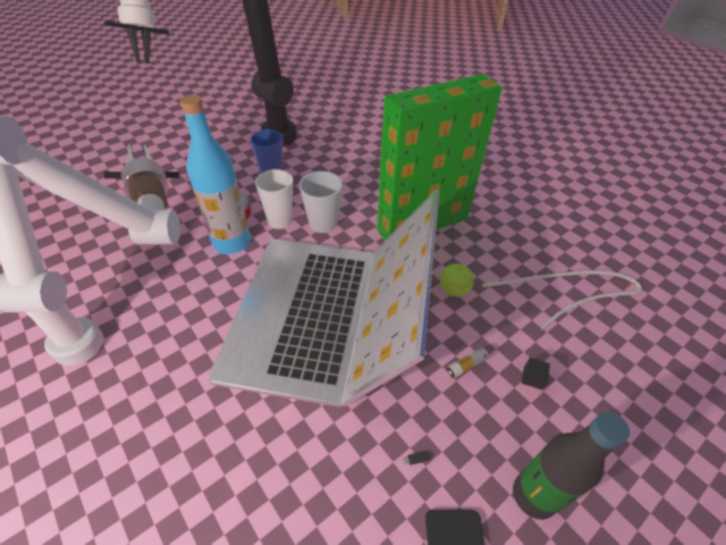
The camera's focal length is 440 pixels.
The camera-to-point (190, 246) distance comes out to 876 millimetres.
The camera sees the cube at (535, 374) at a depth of 668 millimetres.
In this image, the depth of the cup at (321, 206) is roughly 842 millimetres.
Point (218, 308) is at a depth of 777 millimetres.
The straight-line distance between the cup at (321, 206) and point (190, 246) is 280 millimetres.
